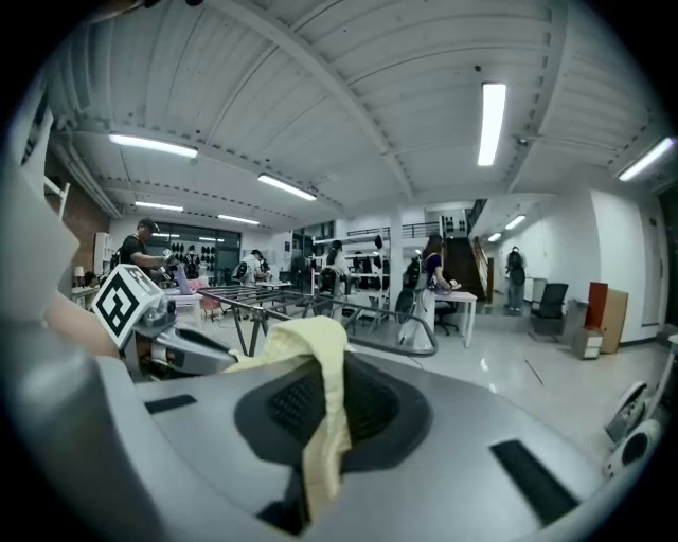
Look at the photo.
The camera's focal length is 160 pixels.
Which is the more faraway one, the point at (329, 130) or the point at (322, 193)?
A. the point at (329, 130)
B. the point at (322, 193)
B
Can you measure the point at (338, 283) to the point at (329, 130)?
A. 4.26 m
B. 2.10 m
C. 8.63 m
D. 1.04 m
B
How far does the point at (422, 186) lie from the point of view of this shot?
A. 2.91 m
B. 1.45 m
A
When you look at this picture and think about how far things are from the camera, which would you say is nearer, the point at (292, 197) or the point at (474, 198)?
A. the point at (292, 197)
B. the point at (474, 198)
B
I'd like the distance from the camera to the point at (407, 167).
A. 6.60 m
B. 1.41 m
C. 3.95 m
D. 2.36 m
D
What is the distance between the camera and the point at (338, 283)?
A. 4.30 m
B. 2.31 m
B
